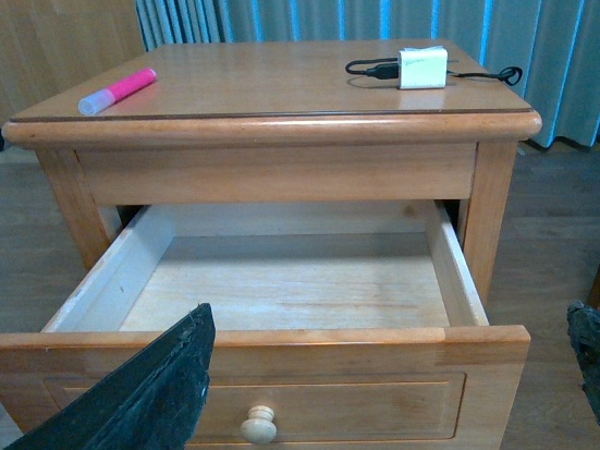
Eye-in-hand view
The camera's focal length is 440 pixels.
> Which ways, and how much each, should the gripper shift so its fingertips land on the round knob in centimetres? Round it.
left 7 cm, down 20 cm, forward 11 cm
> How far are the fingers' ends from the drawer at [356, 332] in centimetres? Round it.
19 cm
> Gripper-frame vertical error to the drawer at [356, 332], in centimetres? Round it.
down 14 cm
